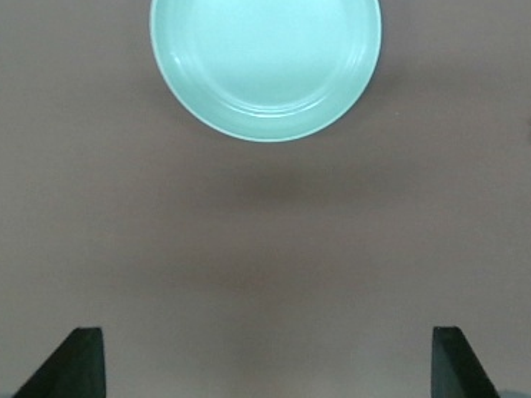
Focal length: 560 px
[request] Give the horizontal offset in the image from the fingertips to the green plate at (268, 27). Give it in inches.
[reply] left: 0.9
[request] up or down in the cam view to aim at the green plate
[reply] up
[request] how far forward along the gripper's axis is the green plate relative to the finger tips
Give it in inches.
[reply] 13.5
